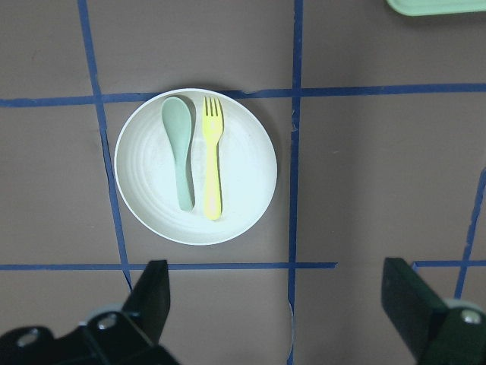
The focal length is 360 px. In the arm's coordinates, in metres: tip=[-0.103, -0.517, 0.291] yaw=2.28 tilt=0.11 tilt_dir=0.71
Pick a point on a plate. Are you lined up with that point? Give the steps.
Plate: at (144, 160)
Going straight down, the gripper lands at: (263, 140)
Error right in the image: about -0.151 m
Error up in the image: about -0.025 m
Image right, in the arm's axes = (cos(yaw), sin(yaw)) = (cos(2.28), sin(2.28)) = (-0.651, 0.759)
Image up, in the arm's axes = (-sin(yaw), cos(yaw)) = (-0.759, -0.651)
Move = error right * image right + error up * image up = -0.151 * (-0.651, 0.759) + (-0.025) * (-0.759, -0.651) = (0.117, -0.098) m
Target = tip + move = (-0.103, -0.517) + (0.117, -0.098) = (0.014, -0.615) m
Distance to move = sqrt(0.117^2 + (-0.098)^2) = 0.153 m
Lined up (within 0.02 m)? 0.153 >= 0.02, so no
